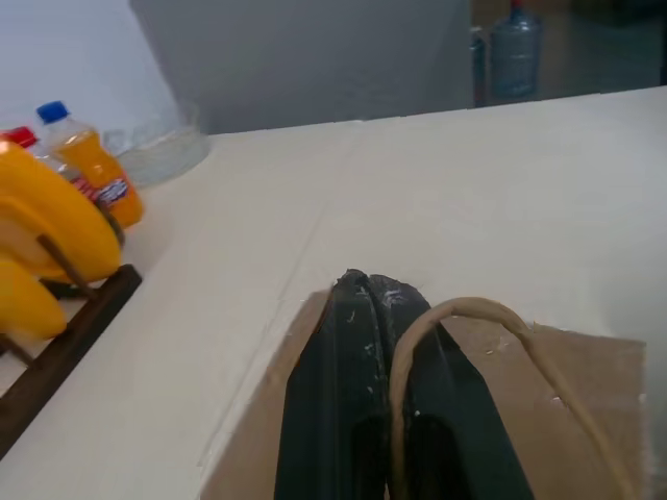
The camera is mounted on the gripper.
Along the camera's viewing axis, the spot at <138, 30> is 0.709 m out.
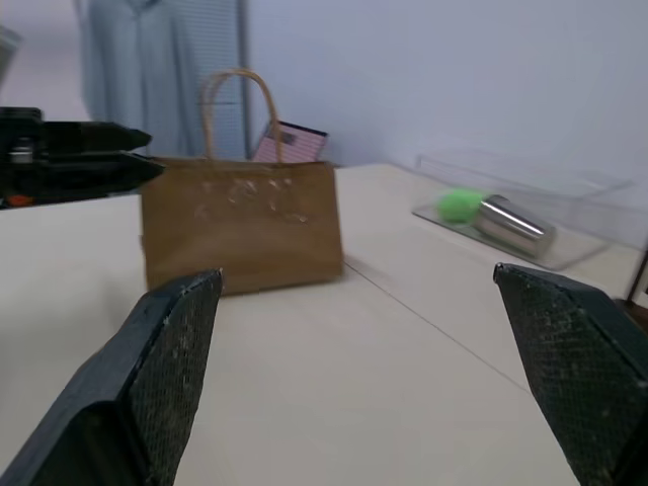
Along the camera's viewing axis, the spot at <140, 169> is 0.297 m out.
